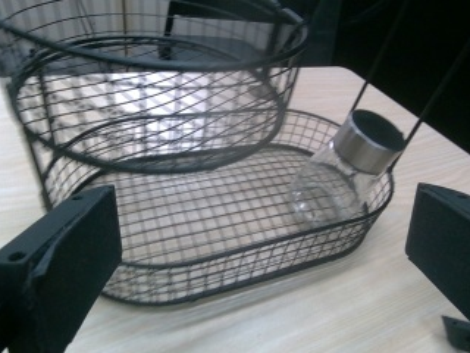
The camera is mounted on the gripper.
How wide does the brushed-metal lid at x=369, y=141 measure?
Best guess: 4.7 cm.

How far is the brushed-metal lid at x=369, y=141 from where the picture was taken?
Roughly 23.9 cm.

